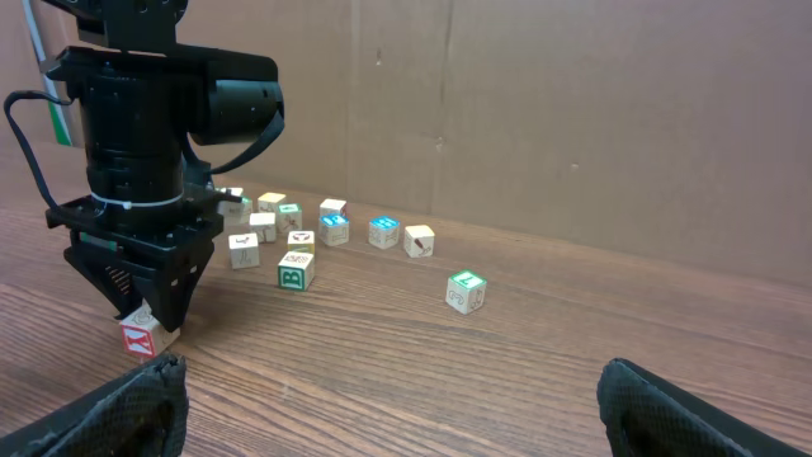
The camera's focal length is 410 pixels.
Was the camera aimed too far right to have the wooden cube at (244, 243) centred?
1. no
2. yes
-> 2
Which direction, left or right in the image, do you nudge the small cube at (466, 284) to move it nearer the wooden cube at (244, 243)?
1. right
2. left
-> 2
